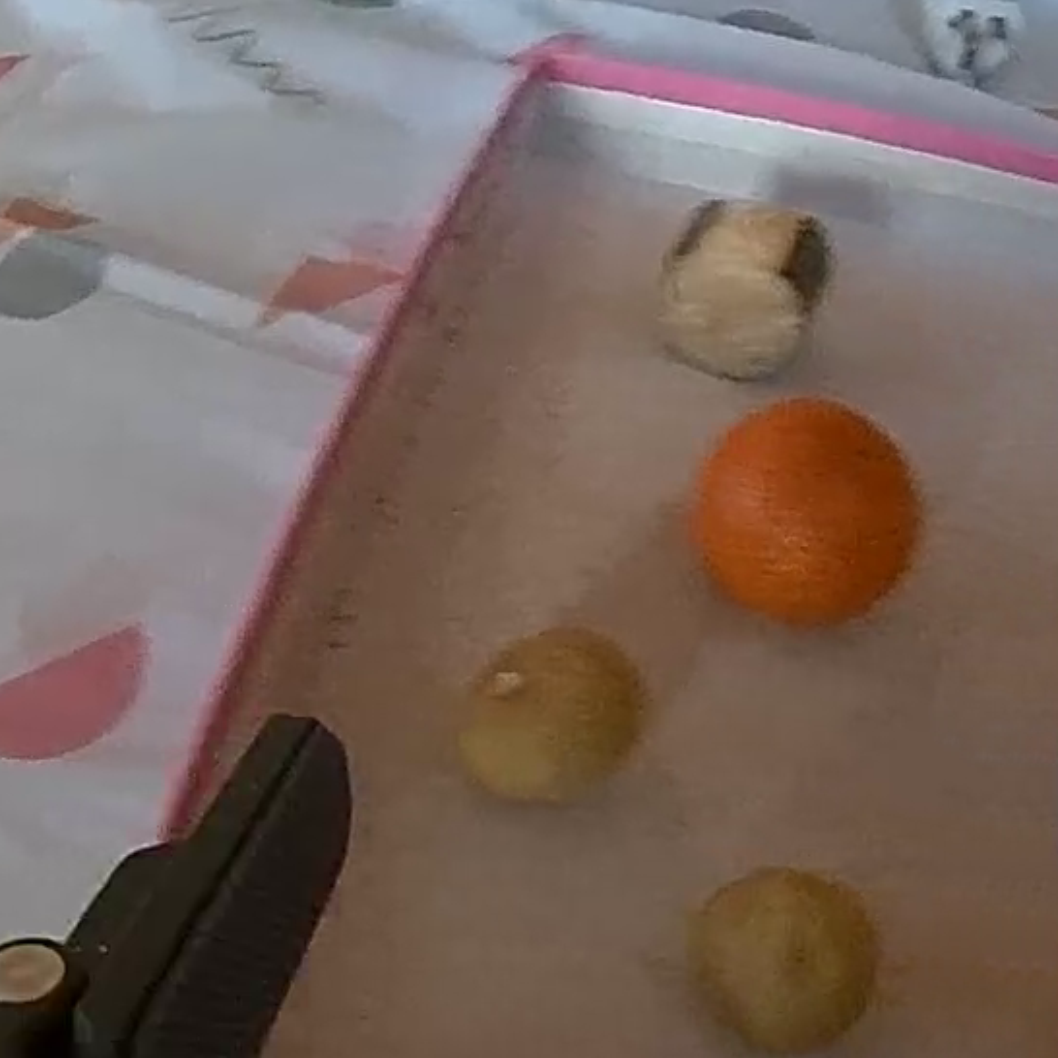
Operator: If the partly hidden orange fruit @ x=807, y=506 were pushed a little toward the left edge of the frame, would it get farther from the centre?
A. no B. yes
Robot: A. no
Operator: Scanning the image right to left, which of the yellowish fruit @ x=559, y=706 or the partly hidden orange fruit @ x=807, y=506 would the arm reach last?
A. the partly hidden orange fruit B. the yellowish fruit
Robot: B. the yellowish fruit
